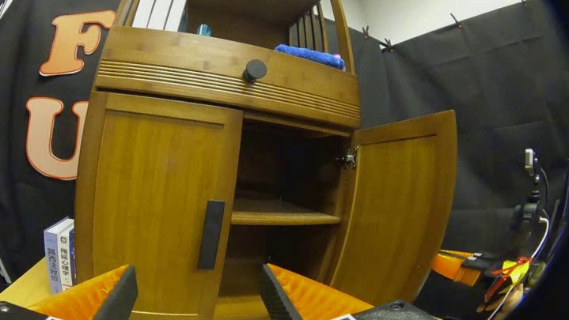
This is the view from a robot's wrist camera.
[request] Farther one, the round dark knob near (256, 69) or the blue cloth near (309, 54)? Return JSON.
[reply] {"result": "blue cloth"}
[request] Taking point (76, 254) as the closer one, how much farther is point (315, 181), in meters? Return JSON.
[reply] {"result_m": 0.389}
[request] Where along the depth axis is point (25, 39), counting from the camera, in meters? Return JSON.
[reply] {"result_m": 0.449}
